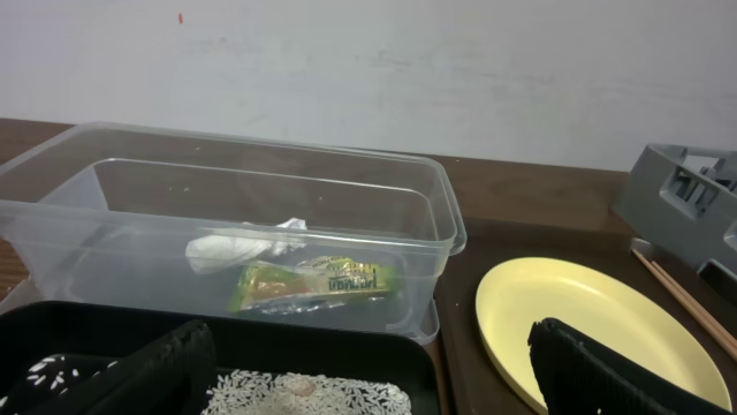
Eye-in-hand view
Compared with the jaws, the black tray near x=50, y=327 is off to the left.
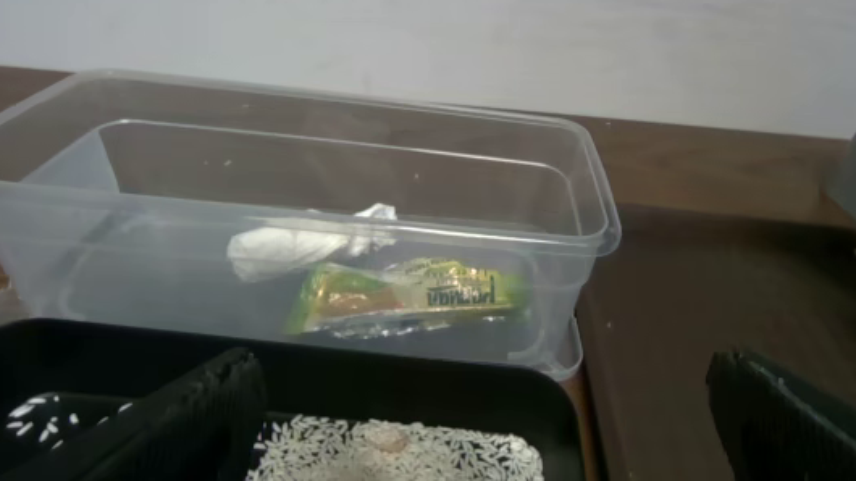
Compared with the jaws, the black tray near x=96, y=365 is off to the left.
